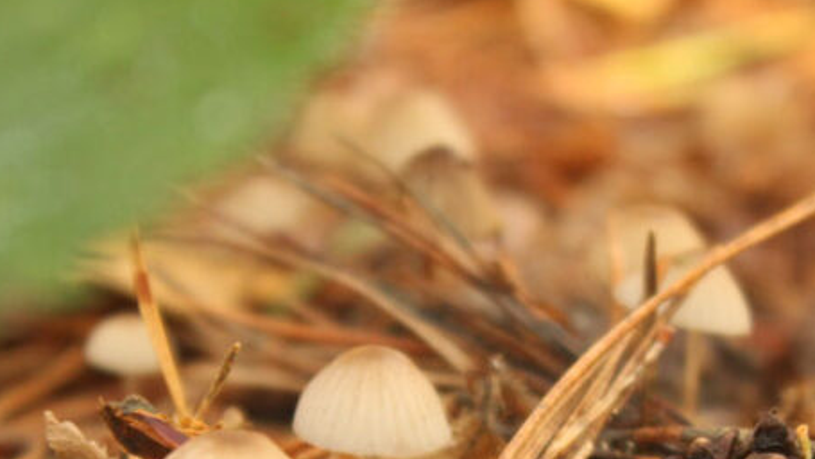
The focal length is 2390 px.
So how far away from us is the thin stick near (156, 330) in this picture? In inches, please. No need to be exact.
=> 9 in
